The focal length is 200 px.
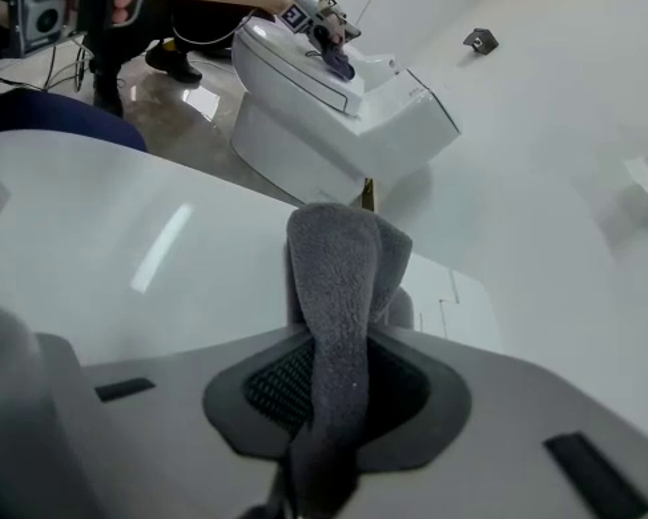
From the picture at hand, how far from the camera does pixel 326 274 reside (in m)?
0.104

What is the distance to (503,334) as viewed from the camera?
33.6 cm

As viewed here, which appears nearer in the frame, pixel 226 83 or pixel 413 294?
pixel 413 294

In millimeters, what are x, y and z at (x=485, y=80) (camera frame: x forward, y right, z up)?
(520, 724, 777)

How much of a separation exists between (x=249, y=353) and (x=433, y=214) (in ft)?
2.301

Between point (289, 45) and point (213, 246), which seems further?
point (289, 45)

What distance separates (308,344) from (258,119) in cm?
72.3

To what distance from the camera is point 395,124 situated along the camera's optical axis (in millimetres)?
438

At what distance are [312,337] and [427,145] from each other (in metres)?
0.600

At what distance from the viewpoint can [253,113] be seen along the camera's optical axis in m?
0.559

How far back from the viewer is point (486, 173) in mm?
474

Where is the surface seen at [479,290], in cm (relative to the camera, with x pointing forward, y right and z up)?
(27.8, 25.0, -5.9)

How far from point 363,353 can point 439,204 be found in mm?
676

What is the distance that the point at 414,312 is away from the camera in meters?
0.176

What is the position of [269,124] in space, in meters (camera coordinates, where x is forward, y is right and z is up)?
(0.567, -0.190, 0.441)

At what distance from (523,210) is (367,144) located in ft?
1.503

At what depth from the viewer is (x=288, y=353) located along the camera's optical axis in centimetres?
8.1

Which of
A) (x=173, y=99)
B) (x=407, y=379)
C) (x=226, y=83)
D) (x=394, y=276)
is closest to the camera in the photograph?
(x=407, y=379)

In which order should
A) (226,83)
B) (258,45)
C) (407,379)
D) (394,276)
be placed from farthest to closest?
(226,83) → (258,45) → (394,276) → (407,379)

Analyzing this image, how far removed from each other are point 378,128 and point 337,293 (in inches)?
20.85

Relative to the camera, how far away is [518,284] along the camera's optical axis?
33.9 centimetres

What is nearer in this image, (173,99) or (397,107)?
(397,107)

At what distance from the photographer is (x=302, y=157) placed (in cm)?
64.5
